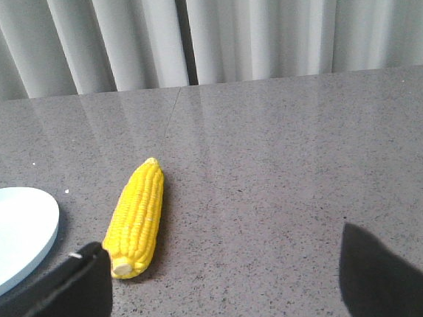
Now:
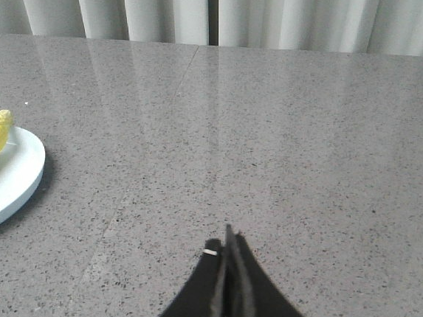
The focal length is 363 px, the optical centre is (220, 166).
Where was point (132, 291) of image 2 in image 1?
[148, 314]
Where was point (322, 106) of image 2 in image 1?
[295, 128]
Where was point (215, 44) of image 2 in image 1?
[195, 84]
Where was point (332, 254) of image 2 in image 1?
[312, 259]
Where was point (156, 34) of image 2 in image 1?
[141, 82]
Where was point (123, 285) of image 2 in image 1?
[140, 311]
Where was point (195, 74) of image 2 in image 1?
[180, 115]
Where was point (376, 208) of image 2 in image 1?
[347, 214]
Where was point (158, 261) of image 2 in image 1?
[166, 286]
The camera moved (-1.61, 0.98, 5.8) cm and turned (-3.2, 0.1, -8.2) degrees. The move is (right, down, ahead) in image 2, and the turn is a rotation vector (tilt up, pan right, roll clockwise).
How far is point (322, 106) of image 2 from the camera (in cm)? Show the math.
Same point in image 1: (295, 128)
Lens distortion: small
With the camera's turn undone = (295, 128) rotated by (3.2, -0.1, 8.2) degrees = (301, 119)
Shift in x = 301 - 322 = -21 px
Pixels from centre = 301 - 220 = 81 px
Depth = (focal length * move right - pixels from centre * move ahead) / shift = (363 * (-1.61) - 81 * 5.8) / (-21) = (-584.43 - 469.8) / (-21) = -1054.23 / (-21) = 50.2 cm
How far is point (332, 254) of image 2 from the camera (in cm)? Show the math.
Same point in image 1: (312, 259)
Lens distortion: small
With the camera's turn undone = (312, 259) rotated by (3.2, -0.1, 8.2) degrees = (298, 250)
Shift in x = 298 - 332 = -34 px
Pixels from centre = 298 - 220 = 78 px
Depth = (focal length * move right - pixels from centre * move ahead) / shift = (363 * (-1.61) - 78 * 5.8) / (-34) = (-584.43 - 452.4) / (-34) = -1036.83 / (-34) = 30.5 cm
